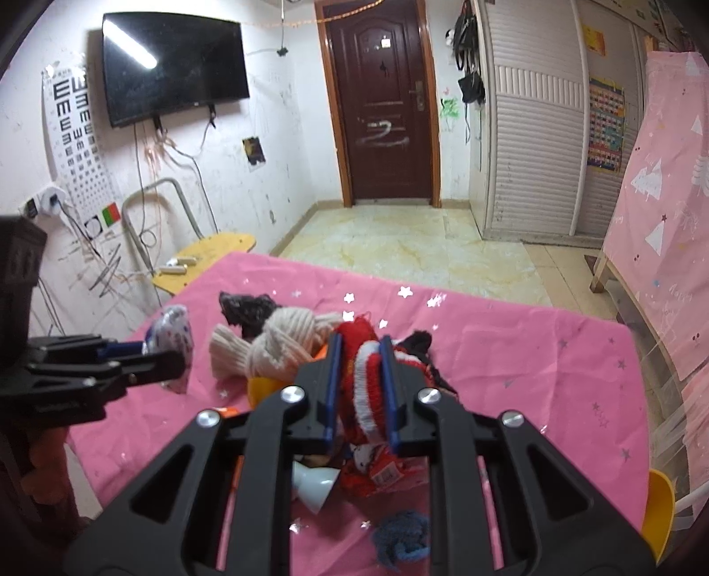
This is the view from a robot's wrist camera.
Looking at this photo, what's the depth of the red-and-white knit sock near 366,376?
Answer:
Measured from the camera, the red-and-white knit sock near 366,376 is 0.3 feet away.
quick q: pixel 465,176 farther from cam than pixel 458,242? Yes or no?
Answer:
yes
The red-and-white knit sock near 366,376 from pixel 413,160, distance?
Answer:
The estimated distance from pixel 413,160 to the red-and-white knit sock near 366,376 is 7.9 feet.
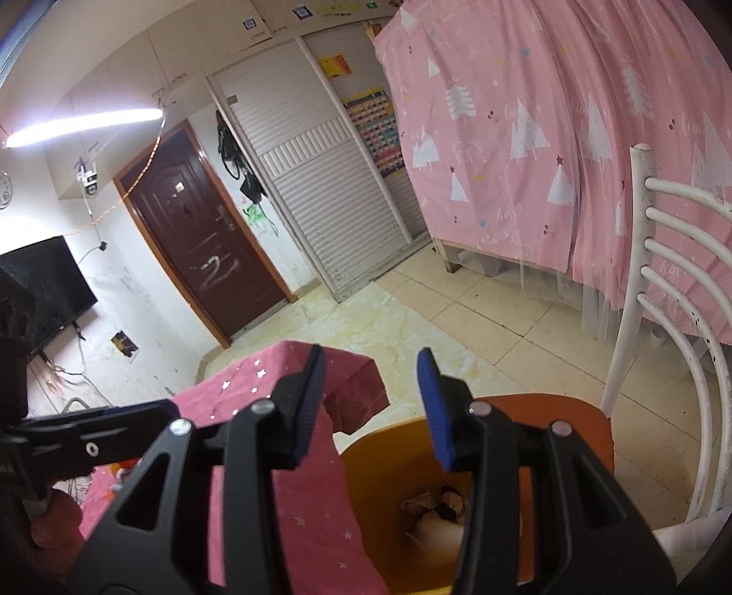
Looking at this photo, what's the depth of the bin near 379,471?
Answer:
Measured from the camera, the bin near 379,471 is 1.1 feet away.
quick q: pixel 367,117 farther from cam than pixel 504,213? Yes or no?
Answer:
yes
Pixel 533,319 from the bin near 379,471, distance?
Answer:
The estimated distance from the bin near 379,471 to pixel 533,319 is 3.5 feet.
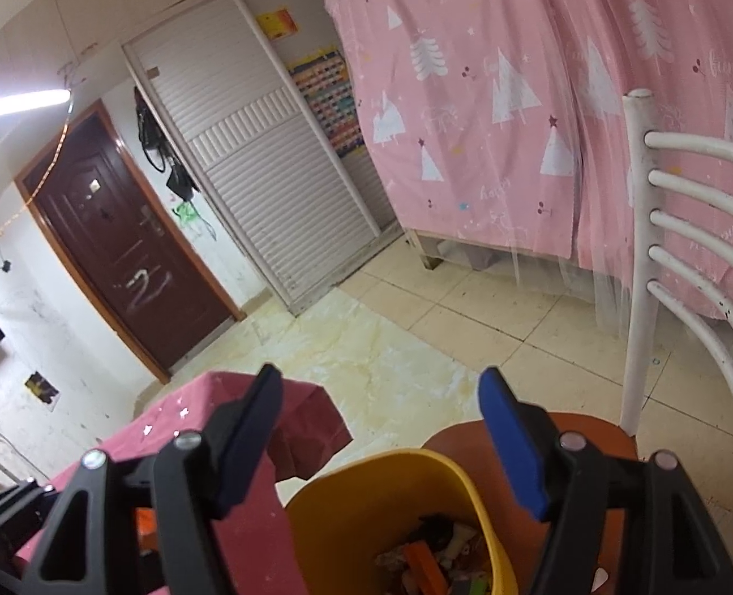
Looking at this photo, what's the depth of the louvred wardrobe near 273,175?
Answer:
Measured from the camera, the louvred wardrobe near 273,175 is 6.1 feet away.
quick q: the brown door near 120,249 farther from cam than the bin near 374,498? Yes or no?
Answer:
yes
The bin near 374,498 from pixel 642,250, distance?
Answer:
The estimated distance from pixel 642,250 to the bin near 374,498 is 1.2 feet.
